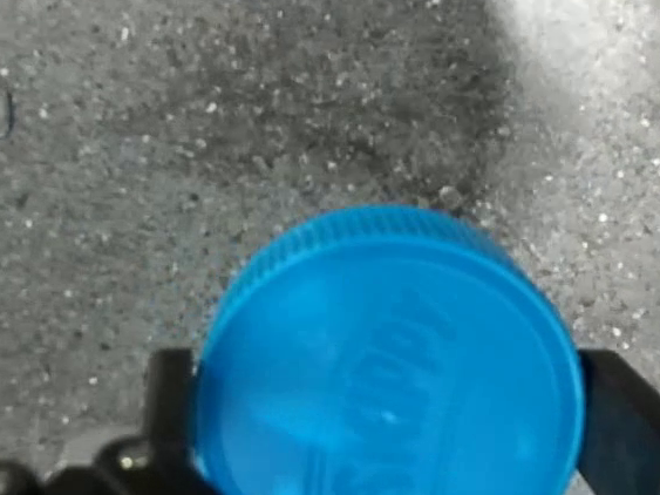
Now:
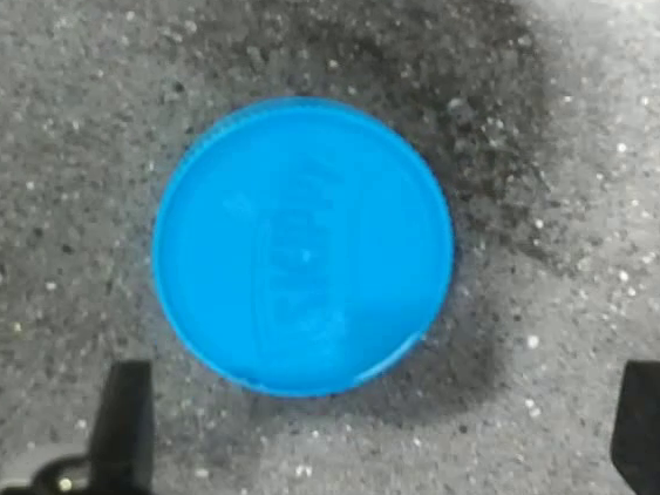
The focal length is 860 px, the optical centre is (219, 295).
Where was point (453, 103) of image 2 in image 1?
[443, 191]
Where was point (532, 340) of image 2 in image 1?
hidden
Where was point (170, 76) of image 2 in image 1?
[186, 188]
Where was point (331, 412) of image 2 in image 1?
hidden
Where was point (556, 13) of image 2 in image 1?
[530, 104]
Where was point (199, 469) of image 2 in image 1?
out of view
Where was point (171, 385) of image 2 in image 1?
hidden
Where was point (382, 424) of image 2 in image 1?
hidden
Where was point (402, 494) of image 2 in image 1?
out of view
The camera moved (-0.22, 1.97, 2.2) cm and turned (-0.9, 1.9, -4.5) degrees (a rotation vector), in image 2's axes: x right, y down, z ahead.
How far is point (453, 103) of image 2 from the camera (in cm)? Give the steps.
Match in image 1: (443, 191)
Lens distortion: small
Corrected for the turn = (443, 191) rotated by (0.9, -1.9, 4.5) degrees = (421, 195)
Shift in y = 195 - 103 = 92 px
Pixels from centre = 195 - 295 = -100 px
Depth = (focal length * move down - pixels from centre * move ahead) / shift = (860 * 1.97 - (-100) * 2.2) / 92 = (1694.2 - (-220)) / 92 = 1914.2 / 92 = 20.8 cm
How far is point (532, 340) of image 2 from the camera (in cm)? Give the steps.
Match in image 1: hidden, so can't triangulate
Estimated depth ≈ 22.7 cm
